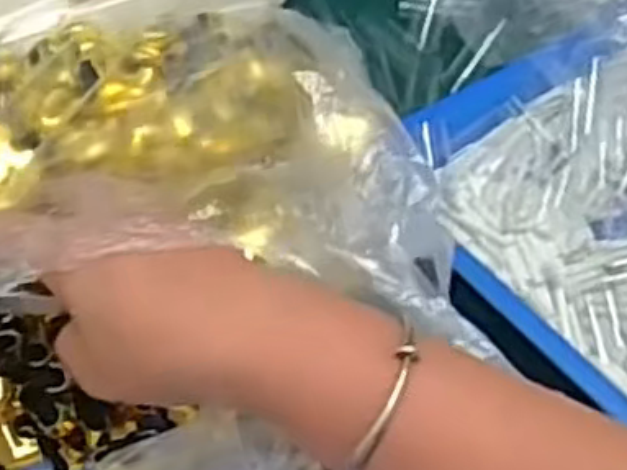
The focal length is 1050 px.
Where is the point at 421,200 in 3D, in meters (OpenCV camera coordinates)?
(0.046, -0.014, 0.470)

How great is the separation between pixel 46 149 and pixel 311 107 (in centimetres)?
12.2

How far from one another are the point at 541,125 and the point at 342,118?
170 millimetres

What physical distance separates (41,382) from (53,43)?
181 mm

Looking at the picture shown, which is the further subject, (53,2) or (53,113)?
(53,2)

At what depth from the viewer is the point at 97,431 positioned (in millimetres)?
419

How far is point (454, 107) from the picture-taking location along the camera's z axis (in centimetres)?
62.0

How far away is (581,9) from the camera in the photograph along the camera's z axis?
2.071ft

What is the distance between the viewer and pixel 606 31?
0.612m

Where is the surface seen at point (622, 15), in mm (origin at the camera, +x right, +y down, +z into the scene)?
(167, -119, 615)

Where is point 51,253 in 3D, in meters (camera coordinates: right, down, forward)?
(-0.098, 0.007, 0.387)

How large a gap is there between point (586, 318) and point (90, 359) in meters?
0.261

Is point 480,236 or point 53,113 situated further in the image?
point 480,236

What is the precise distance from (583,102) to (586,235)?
2.98 inches

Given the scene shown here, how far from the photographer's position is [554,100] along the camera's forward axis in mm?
610

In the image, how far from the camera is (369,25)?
26.08 inches

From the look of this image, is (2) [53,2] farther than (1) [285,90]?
Yes

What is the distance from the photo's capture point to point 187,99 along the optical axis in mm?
512

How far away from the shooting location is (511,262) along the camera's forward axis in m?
0.550

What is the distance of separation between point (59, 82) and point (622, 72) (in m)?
0.307

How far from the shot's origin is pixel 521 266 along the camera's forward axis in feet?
1.803
